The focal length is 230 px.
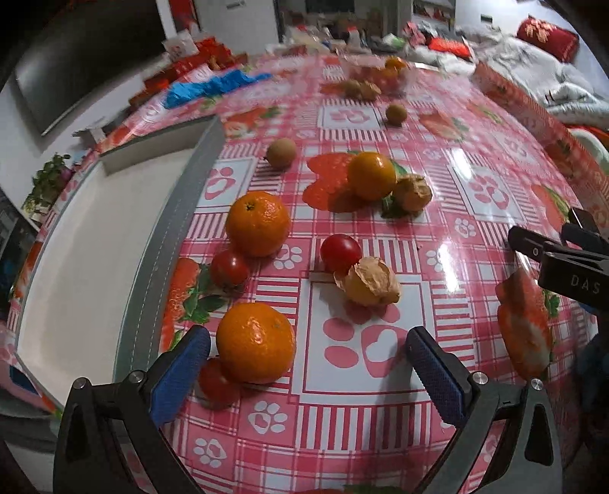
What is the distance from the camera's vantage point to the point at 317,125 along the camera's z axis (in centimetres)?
22.9

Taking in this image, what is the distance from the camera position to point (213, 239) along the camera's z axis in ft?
0.52

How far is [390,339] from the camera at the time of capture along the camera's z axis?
113 mm

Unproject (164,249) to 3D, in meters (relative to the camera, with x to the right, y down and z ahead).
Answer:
(-0.087, -0.006, 0.126)

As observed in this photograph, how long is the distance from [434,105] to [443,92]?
0.384 feet

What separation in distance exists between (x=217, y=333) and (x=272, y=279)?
52 millimetres

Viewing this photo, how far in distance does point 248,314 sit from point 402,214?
0.404 ft

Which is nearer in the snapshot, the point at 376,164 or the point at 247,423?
the point at 247,423

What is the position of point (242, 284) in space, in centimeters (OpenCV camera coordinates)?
(-3.6, 1.4, 12.8)

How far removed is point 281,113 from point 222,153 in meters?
0.10

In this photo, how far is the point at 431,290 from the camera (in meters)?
0.12

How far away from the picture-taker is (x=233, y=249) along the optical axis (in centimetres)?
12.9

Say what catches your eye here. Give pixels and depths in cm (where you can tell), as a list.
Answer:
- desk (438, 190): 16.5 cm
- cherry tomato (215, 382): 9.4 cm
- tray (88, 243)

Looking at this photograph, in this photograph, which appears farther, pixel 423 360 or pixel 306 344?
pixel 306 344

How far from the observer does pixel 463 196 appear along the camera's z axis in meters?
0.16

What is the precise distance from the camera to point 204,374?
3.79 inches

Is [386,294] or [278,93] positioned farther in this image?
[278,93]

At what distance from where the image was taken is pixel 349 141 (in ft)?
0.68
